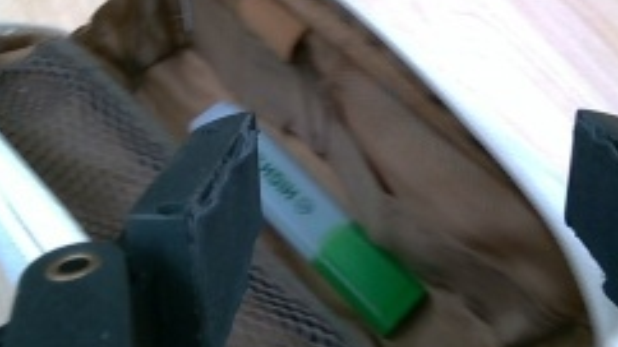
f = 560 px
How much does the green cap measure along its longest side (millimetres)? ~42 millimeters.
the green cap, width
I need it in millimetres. ~23 millimeters.
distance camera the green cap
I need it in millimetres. ~216 millimeters.
